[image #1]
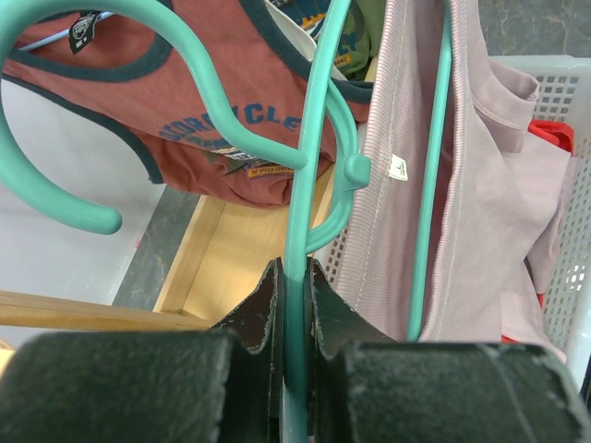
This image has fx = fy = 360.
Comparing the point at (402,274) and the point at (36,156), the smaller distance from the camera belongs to the point at (402,274).
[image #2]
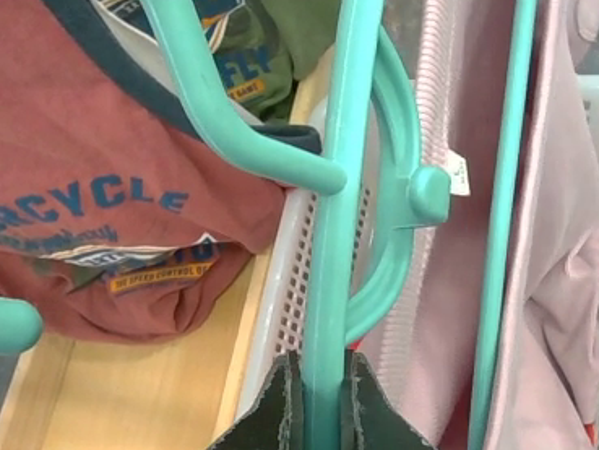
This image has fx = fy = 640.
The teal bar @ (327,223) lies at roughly 124 mm from the camera.
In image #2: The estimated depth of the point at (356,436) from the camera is 92 mm.
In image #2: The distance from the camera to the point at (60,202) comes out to 413 mm.
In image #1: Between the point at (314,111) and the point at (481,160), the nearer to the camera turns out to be the point at (314,111).
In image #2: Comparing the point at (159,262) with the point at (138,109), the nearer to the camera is the point at (138,109).
